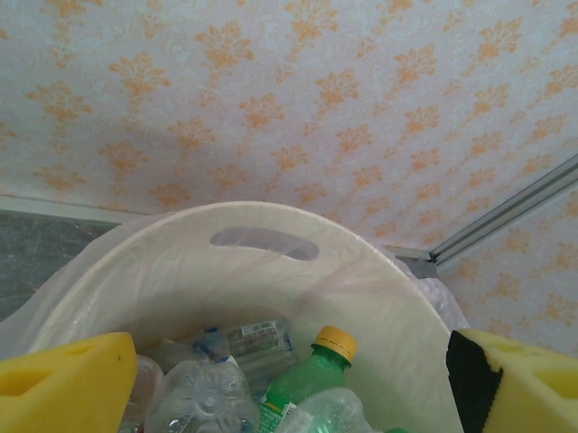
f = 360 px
Q: Is the distance from the camera to the yellow cap at pixel <337, 342> smaller than the distance from the camera to the spot at pixel <527, 230>?
A: yes
Q: the spot at pixel <159, 89> further than 200 mm from cam
A: yes
Q: Which is farther from the spot the photo was taken from, the spot at pixel <400, 331> or the spot at pixel <481, 147>?
A: I think the spot at pixel <481, 147>.
Q: Is the spot at pixel <172, 324> in front of the spot at pixel <365, 164>, as seen from the camera?
A: yes
